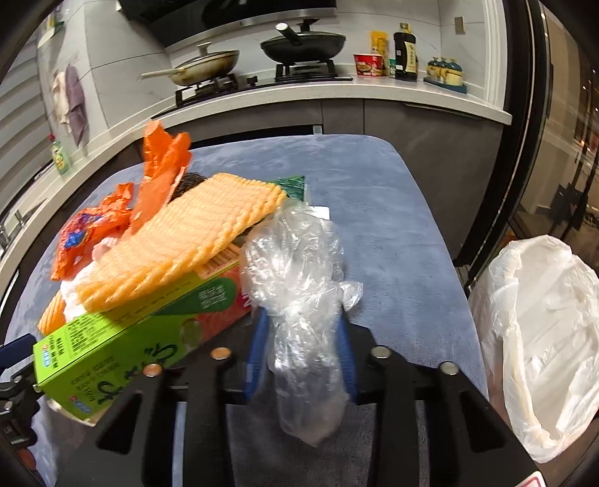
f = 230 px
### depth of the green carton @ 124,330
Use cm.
8 cm

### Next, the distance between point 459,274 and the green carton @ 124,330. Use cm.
123 cm

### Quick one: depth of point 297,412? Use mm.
88 mm

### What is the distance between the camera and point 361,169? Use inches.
11 in

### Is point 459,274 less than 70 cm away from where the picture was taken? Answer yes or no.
no

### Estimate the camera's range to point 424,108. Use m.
0.50 m

